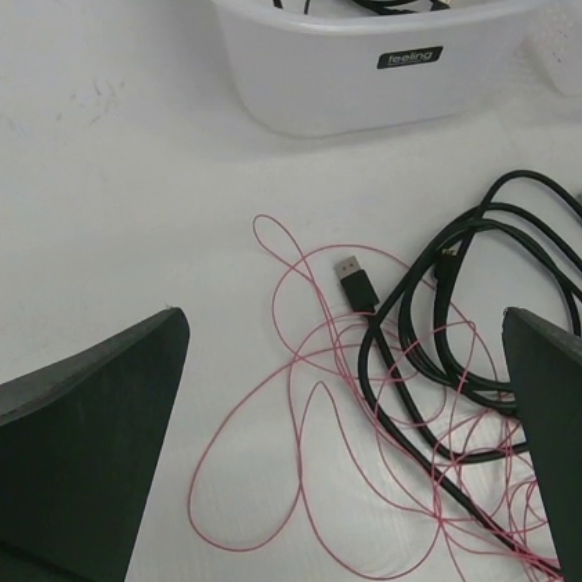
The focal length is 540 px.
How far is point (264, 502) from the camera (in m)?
0.333
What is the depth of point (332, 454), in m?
0.348
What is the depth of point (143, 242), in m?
0.395
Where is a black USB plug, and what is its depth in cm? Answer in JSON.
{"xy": [355, 284], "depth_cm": 38.9}
